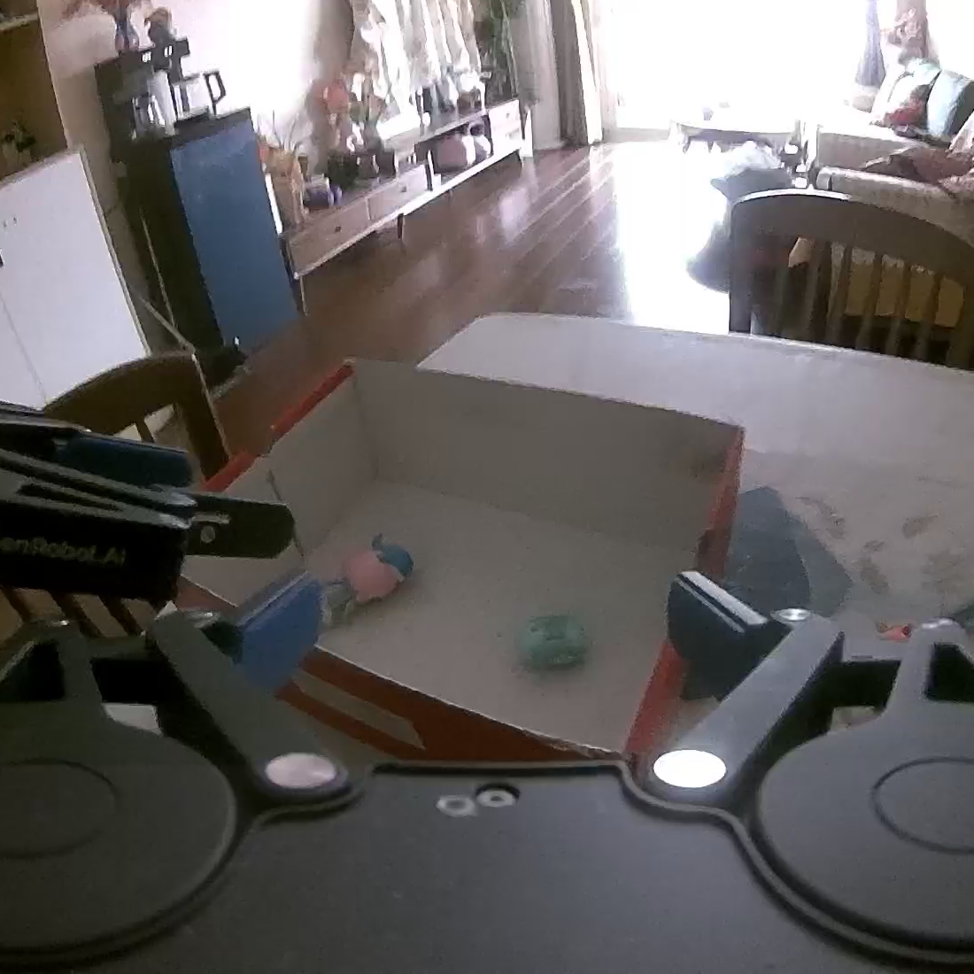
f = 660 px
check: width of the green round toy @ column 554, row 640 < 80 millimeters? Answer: yes
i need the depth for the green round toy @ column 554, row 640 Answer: roughly 36.1 centimeters
